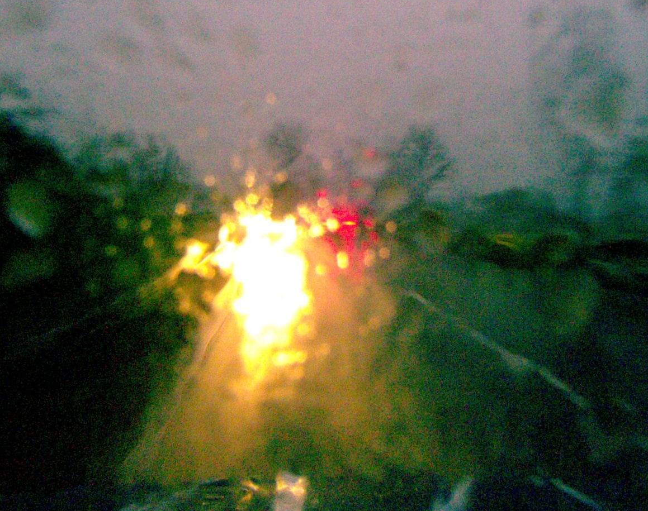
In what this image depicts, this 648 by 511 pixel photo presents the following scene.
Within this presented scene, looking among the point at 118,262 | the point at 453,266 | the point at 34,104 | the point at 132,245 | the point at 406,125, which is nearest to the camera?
the point at 453,266

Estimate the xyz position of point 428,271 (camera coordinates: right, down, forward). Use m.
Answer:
(2.72, 0.41, 13.60)

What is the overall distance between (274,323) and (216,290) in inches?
164

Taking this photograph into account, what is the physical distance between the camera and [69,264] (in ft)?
41.5

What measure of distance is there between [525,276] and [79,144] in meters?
35.3

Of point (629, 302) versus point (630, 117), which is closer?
point (629, 302)

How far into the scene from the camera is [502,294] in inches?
387

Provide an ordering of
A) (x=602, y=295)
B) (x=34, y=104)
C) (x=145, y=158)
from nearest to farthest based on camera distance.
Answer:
(x=602, y=295), (x=34, y=104), (x=145, y=158)

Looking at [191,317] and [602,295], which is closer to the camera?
[191,317]

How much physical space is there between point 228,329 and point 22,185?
472 inches

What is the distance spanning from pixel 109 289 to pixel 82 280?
0.71 metres

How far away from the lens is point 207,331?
760cm

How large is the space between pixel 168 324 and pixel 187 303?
205cm

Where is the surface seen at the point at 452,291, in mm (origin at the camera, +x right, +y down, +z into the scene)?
(2553, 718, 10469)

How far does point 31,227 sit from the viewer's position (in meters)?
13.0

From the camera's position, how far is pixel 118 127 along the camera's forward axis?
60.5m

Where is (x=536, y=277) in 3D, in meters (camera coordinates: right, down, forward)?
(5.02, 0.50, 12.45)

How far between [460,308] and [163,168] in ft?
222

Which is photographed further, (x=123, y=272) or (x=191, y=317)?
(x=123, y=272)

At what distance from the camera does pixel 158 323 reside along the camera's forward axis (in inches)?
332

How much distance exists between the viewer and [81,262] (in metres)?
13.4

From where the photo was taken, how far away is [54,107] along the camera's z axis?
3600 centimetres

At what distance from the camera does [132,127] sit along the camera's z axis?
6129cm
